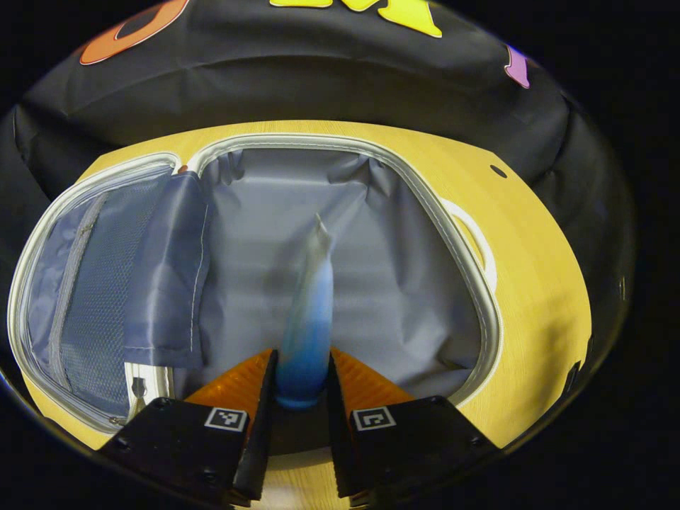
Need the closer of the open suitcase @ column 348, row 145 and the point at column 214, row 387 to the camera.
Answer: point at column 214, row 387
Need the closer of the point at column 411, row 343 and the point at column 469, row 134 to the camera.
Answer: point at column 411, row 343
Need the closer of the point at column 430, row 291 and the point at column 363, row 173 to the camera.
Answer: point at column 430, row 291
Need the closer of the point at column 431, row 147 and the point at column 263, row 346 to the camera.
Answer: point at column 263, row 346
